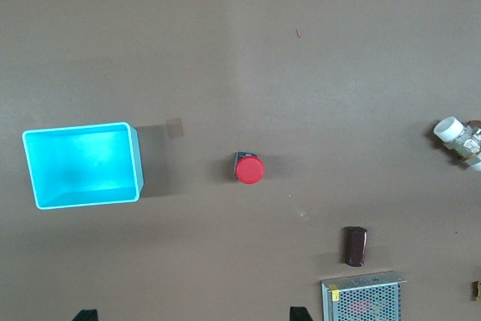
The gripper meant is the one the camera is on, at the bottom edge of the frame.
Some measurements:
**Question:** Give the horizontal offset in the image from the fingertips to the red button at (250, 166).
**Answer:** 0.06 m to the right, more or less.

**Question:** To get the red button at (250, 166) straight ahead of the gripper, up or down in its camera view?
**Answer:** Camera frame says up.

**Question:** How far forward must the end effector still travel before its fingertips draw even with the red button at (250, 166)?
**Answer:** About 0.28 m, forward only.

